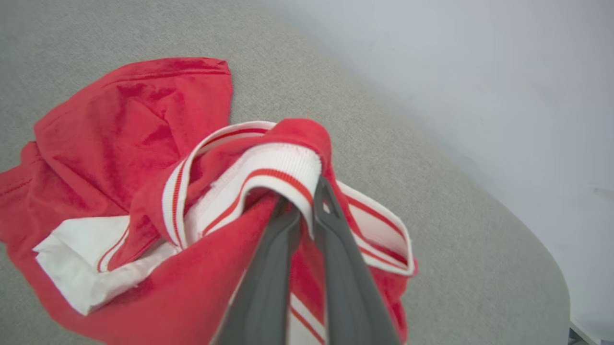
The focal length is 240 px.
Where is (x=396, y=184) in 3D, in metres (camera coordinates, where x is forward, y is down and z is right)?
(0.274, 0.017, 0.106)

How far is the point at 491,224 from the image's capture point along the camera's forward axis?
298 mm

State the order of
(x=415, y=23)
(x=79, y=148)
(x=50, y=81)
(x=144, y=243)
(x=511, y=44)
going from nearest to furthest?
(x=144, y=243), (x=79, y=148), (x=50, y=81), (x=511, y=44), (x=415, y=23)

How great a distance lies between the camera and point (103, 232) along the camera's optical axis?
0.17 meters

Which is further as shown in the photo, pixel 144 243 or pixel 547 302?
pixel 547 302

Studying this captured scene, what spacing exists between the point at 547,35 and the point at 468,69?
10.3cm

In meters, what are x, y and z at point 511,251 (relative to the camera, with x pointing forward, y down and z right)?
(0.290, 0.105, 0.263)

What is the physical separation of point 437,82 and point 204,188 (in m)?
0.46

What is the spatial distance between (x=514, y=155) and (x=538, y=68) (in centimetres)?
16.4

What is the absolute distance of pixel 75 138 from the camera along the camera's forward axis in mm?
183

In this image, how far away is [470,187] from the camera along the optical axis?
0.32 m

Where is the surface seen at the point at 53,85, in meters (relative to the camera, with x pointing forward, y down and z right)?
(0.217, -0.084, -0.249)

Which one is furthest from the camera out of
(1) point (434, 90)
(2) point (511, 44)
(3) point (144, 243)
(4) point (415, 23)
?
(1) point (434, 90)

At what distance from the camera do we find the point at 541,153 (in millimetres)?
391

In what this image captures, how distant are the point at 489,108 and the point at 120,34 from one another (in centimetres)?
55.2

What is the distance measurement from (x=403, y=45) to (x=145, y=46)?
0.40 metres

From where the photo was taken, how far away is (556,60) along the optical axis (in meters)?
0.30

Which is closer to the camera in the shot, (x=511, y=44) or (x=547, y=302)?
(x=547, y=302)

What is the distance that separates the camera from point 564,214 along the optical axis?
0.43 m

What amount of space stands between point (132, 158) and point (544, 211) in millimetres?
692

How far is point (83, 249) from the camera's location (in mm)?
164

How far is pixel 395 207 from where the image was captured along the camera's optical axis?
0.26 metres

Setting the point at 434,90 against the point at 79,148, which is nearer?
the point at 79,148
